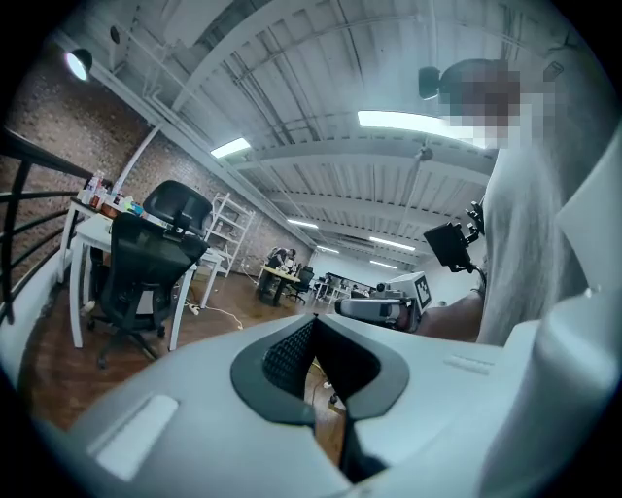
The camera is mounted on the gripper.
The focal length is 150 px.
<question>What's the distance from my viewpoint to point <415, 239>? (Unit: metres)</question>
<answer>4.004 metres</answer>
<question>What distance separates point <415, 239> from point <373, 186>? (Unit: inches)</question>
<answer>101.1 inches</answer>
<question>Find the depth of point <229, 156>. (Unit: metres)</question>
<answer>3.036 metres</answer>
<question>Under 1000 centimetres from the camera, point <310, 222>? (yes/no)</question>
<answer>yes</answer>
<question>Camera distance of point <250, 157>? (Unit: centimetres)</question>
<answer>245.6 centimetres</answer>
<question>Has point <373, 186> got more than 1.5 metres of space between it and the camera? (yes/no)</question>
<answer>yes</answer>
